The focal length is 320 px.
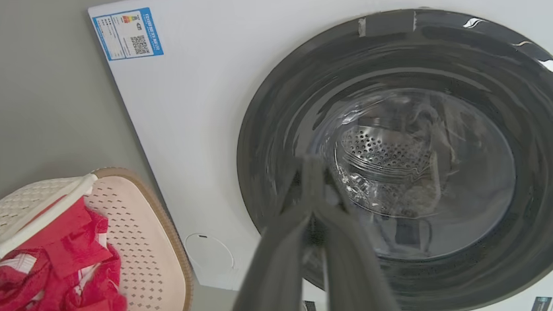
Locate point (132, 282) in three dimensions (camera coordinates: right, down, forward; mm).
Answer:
(-219, 195, 524)

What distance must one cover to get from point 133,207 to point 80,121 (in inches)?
5.89

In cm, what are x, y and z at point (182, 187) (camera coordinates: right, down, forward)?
(-16.3, 5.5, 58.8)

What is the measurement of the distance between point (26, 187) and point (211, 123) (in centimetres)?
23.0

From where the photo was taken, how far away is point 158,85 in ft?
1.613

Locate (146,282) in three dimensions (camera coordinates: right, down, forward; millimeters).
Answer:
(-197, 193, 520)

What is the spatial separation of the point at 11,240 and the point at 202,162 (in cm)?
28.4

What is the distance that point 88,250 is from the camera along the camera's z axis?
46.0 cm

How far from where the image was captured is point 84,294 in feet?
1.506

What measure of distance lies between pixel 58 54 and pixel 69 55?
1.6 centimetres

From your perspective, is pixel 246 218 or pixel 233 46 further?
pixel 246 218

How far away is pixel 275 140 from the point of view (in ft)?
1.521

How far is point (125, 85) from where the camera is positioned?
510mm

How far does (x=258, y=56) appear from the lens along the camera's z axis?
16.61 inches

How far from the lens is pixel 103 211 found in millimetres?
468

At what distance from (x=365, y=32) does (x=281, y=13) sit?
0.114 metres

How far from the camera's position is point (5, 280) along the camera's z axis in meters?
0.375

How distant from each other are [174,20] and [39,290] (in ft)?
1.215

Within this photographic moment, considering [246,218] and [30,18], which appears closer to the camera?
[30,18]

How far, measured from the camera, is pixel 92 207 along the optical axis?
1.523 ft
